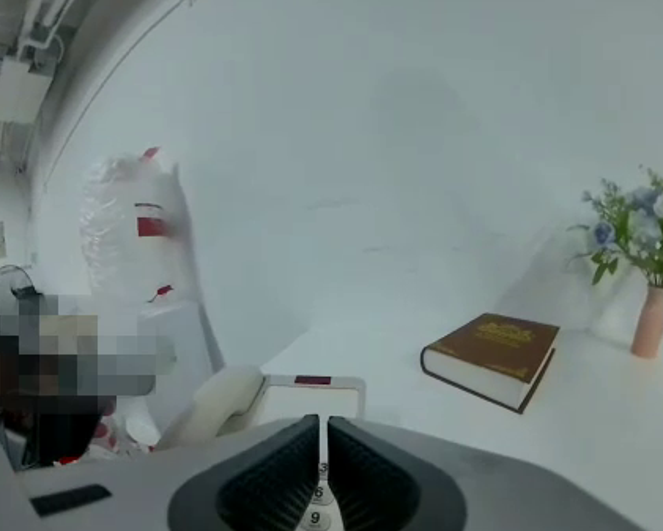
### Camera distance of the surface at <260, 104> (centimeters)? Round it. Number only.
59

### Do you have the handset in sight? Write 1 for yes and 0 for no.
1

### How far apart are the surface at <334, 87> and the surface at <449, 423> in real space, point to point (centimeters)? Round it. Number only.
69

